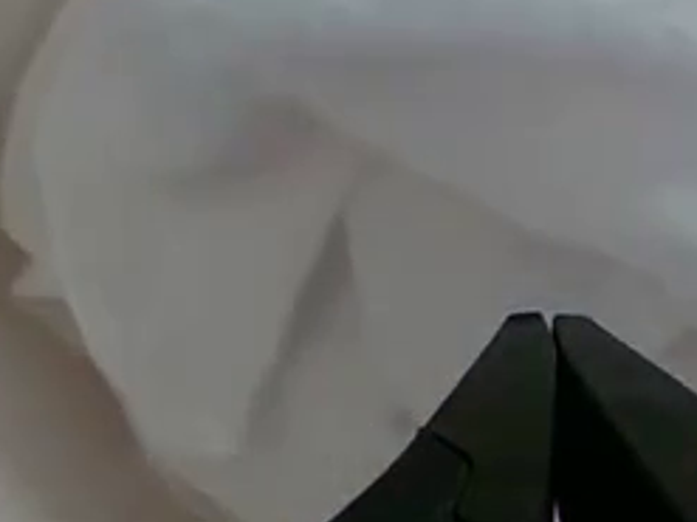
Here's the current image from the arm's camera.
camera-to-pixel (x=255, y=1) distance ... 0.18 meters
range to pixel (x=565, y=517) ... 0.09 meters
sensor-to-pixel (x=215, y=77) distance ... 0.18 meters
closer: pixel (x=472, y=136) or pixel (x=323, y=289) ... pixel (x=472, y=136)
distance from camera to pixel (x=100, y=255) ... 0.21 meters
